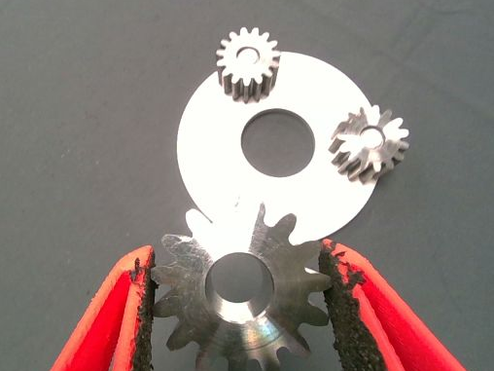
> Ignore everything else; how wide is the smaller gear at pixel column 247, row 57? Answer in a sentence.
The smaller gear at pixel column 247, row 57 measures 4.0 cm across.
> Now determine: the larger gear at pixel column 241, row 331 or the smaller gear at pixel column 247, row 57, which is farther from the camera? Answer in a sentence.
Given the larger gear at pixel column 241, row 331 and the smaller gear at pixel column 247, row 57, the farther one from the lens is the smaller gear.
